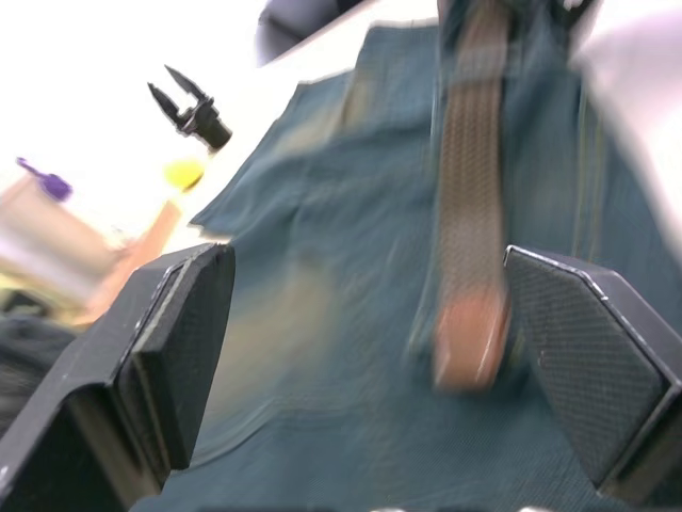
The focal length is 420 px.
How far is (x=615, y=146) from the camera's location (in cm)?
20.8

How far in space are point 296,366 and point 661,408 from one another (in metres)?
0.23

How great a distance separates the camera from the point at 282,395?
26.6cm

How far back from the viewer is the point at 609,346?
67mm

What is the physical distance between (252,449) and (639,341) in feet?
0.80

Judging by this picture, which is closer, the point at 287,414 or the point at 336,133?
the point at 287,414

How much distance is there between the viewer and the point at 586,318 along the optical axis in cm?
7.2

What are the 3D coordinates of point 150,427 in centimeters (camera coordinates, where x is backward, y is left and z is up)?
(-6.6, 3.0, -2.7)

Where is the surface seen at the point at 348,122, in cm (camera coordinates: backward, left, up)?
(-42.1, -0.9, 13.4)

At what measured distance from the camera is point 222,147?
757 millimetres

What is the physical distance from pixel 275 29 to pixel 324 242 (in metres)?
0.79

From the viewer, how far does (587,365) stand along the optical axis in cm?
7.3

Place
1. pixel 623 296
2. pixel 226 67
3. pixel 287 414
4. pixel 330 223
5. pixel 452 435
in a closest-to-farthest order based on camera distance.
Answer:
pixel 623 296 → pixel 452 435 → pixel 287 414 → pixel 330 223 → pixel 226 67

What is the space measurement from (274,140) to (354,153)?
202 mm

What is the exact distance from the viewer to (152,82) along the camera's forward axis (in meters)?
0.76

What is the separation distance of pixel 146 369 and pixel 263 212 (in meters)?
0.35

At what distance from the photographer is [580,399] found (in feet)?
0.25

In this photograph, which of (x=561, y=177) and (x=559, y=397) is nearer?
(x=559, y=397)

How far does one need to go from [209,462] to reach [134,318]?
0.25 metres

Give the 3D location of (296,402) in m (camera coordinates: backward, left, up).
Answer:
(-0.253, 0.026, -0.089)

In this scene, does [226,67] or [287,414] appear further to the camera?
[226,67]

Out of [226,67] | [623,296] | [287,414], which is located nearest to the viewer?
[623,296]

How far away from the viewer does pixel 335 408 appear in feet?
0.74
